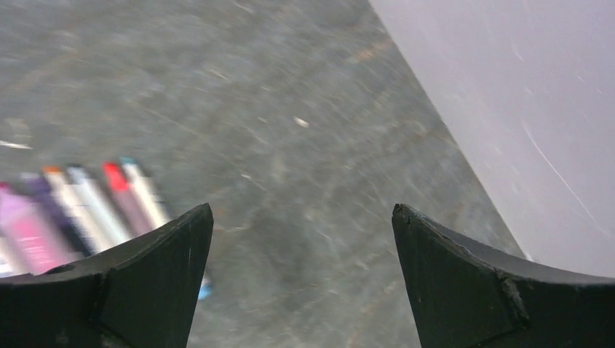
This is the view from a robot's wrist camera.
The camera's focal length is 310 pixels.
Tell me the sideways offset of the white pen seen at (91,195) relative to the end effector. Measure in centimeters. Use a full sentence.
The lateral offset of the white pen seen at (91,195) from the gripper fingertips is 13.9 centimeters left.
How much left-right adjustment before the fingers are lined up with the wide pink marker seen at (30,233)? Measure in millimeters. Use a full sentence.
Centering the tool tip on the wide pink marker seen at (30,233) calls for a sideways translation of 160 millimeters left.
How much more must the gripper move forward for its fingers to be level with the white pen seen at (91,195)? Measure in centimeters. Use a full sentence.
The white pen seen at (91,195) lies ahead of the gripper tips, along the gripper axis, by 3.7 centimeters.
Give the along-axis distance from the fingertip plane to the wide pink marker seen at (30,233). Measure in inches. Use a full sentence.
The forward distance from the fingertips along the gripper's axis to the wide pink marker seen at (30,233) is 0.3 inches.
